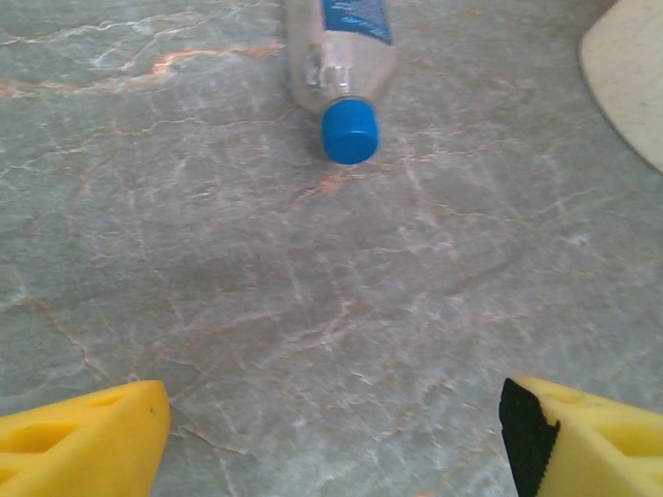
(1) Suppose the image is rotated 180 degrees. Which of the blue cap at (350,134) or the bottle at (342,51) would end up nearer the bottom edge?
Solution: The bottle
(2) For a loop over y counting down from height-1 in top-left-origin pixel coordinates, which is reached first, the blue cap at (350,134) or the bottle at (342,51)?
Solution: The blue cap
